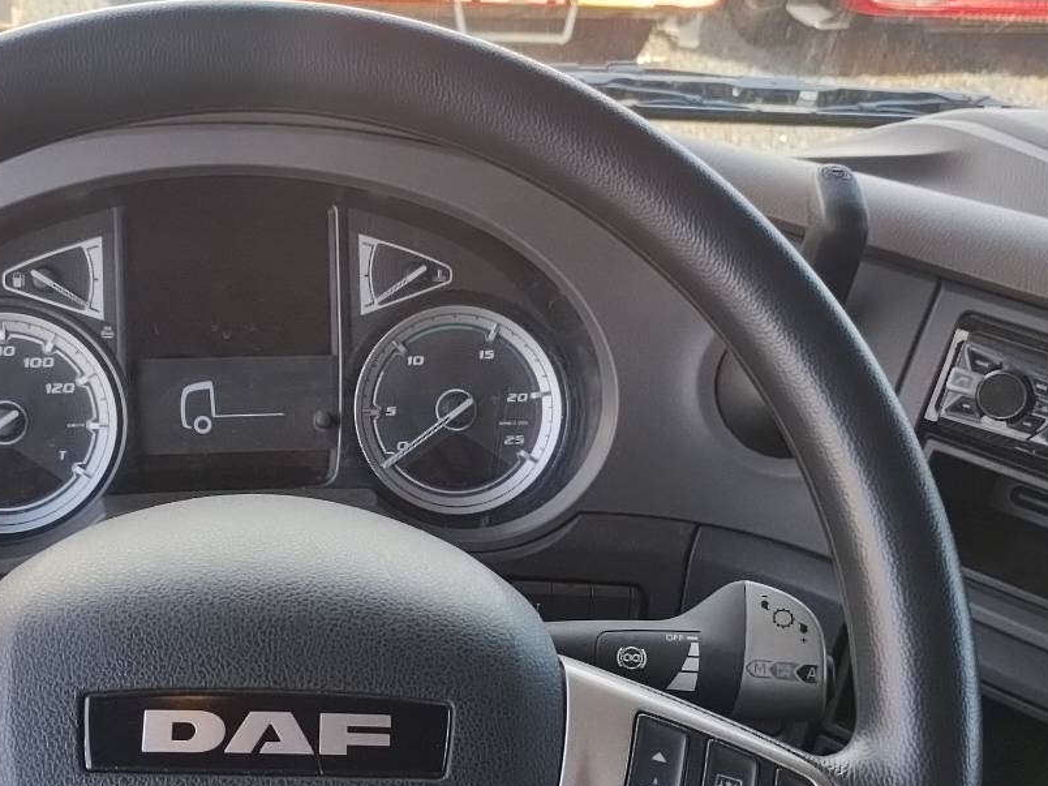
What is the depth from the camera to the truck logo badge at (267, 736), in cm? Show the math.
Edge pixels: (83, 732), (451, 739)
Actual size parallel to the image plane ≈ 11.0 cm
Size in the image = √((451 − 83)² + (739 − 732)²) = 368 px
Focal length ≈ 1520 px
Depth = focal length × actual size / size in the image = 1520 × 11.0 / 368 = 45.4 cm
